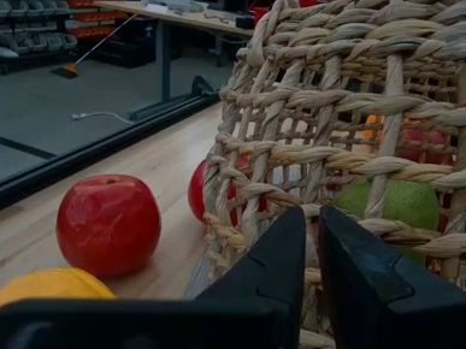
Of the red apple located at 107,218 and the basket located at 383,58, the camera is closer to the basket.
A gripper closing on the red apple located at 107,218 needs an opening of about 7.6 centimeters.
